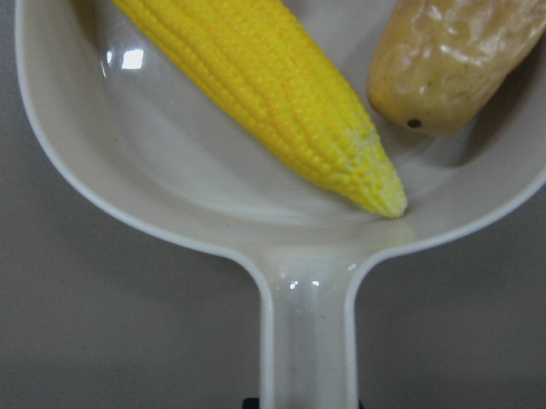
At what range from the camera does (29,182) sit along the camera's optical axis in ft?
0.648

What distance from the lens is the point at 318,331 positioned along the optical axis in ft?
0.472

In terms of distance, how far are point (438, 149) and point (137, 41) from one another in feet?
0.517

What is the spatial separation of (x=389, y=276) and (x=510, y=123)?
0.302ft

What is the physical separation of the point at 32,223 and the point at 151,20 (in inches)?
4.55

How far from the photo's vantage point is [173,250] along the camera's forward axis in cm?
20.3

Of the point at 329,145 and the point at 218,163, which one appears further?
the point at 218,163

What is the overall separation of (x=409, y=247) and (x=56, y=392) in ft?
0.615

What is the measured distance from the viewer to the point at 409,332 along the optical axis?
0.689 feet

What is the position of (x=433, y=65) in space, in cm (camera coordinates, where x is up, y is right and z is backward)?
(5.4, 6.2, -15.2)

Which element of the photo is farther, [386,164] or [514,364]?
[514,364]

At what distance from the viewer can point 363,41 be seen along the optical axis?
0.198 m

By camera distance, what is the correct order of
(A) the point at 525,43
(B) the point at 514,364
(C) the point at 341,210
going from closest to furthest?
(A) the point at 525,43 → (C) the point at 341,210 → (B) the point at 514,364

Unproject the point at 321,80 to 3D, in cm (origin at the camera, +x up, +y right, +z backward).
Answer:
(5.2, 2.0, -16.3)

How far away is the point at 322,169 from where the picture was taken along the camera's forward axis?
16.6 centimetres

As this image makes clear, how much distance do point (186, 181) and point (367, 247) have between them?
0.092 metres

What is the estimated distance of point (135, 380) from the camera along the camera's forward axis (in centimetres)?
20.3

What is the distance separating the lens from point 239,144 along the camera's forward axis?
0.195m

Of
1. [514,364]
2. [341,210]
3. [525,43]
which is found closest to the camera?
[525,43]

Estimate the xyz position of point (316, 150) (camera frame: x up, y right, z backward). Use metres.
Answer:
(0.023, 0.017, -0.162)

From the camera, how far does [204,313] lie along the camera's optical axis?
20.4 centimetres
